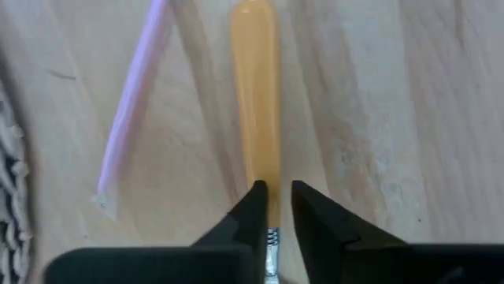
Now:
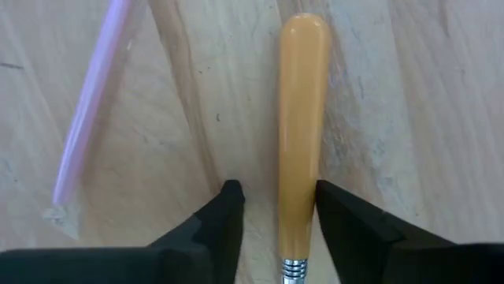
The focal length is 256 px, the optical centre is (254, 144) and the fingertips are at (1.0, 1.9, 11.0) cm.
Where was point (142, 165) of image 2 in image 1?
[168, 161]
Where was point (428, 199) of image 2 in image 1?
[432, 207]
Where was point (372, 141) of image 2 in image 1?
[378, 149]
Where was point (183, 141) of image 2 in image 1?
[202, 142]
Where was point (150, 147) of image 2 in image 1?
[175, 147]
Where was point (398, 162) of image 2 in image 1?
[402, 170]
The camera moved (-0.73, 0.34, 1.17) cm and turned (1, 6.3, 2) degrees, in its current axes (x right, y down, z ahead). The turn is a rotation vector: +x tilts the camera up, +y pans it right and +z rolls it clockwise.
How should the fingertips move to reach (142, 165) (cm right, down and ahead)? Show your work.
Same point in image 1: (168, 161)
Lens distortion: small
Without the rotation = (168, 161) rotated by (-1, -6.3, -2) degrees = (136, 170)
Parallax in x = 136 - 142 = -6 px, too small to triangulate
Estimated depth ≈ 9.0 cm
Right of the camera = (x - centre x) · depth / focal length = (142 - 254) · 9.0 / 256 = -3.9 cm
Down from the camera = (y - centre y) · depth / focal length = (165 - 144) · 9.0 / 256 = 0.7 cm
From the fingertips = (right, down, depth) - fingertips = (-3.9, 0.7, 9.0) - (1.0, 1.9, 11.0) = (-4.9, -1.2, -2.0) cm
Between the fingers? maybe
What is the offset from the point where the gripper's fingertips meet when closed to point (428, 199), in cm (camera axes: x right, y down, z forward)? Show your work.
Same point in image 1: (432, 207)
Lens distortion: small
Without the rotation = (432, 207) rotated by (-1, -6.3, -2) degrees = (396, 202)
Parallax in x = 396 - 428 = -32 px
Pixels from centre = 396 - 254 = 142 px
Depth = (focal length · move right - pixels from centre · move ahead) / parallax = (256 · (-0.73) - 142 · 1.17) / (-32) = (-186.88 - 166.14) / (-32) = -353.02 / (-32) = 11.0 cm
Right of the camera = (x - centre x) · depth / focal length = (428 - 254) · 11.0 / 256 = 7.5 cm
Down from the camera = (y - centre y) · depth / focal length = (199 - 144) · 11.0 / 256 = 2.4 cm
From the fingertips = (right, down, depth) - fingertips = (7.5, 2.4, 11.0) - (1.0, 1.9, 11.0) = (6.5, 0.5, 0.0) cm
Between the fingers? no
